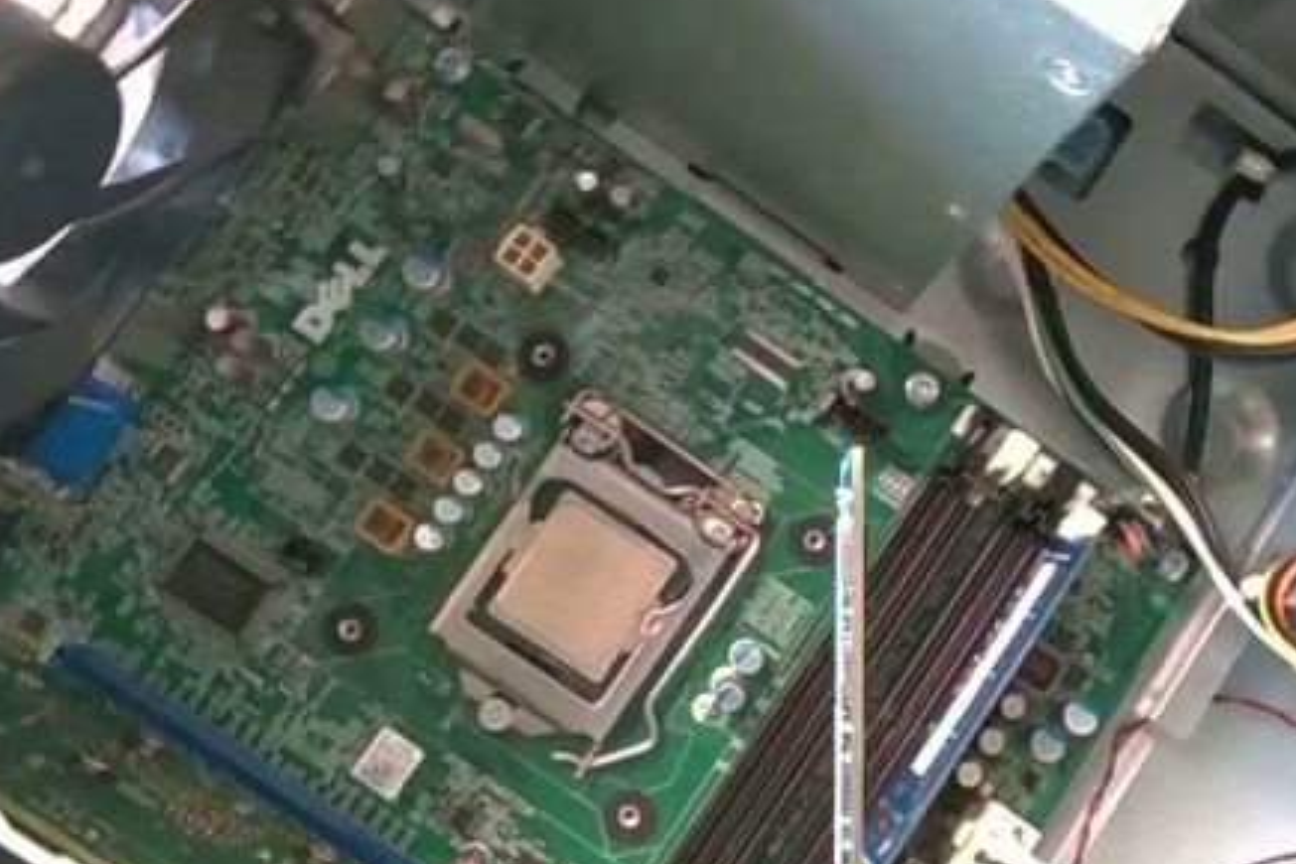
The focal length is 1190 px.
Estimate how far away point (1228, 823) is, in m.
0.296
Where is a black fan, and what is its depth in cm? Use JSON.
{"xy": [58, 52], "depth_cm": 16.2}
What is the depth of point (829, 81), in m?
0.196
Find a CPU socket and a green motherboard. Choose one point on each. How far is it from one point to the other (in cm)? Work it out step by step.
CPU socket: pixel (621, 549), depth ≈ 26.5 cm
Green motherboard: pixel (442, 543), depth ≈ 26.1 cm
Gap across the image ≈ 3.9 cm
Depth gap = 26.5 - 26.1 = 0.4 cm
Straight-line distance = √(gap across the image² + depth gap²) = √(3.9² + 0.4²) = 3.9 cm
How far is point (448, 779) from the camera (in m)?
0.264
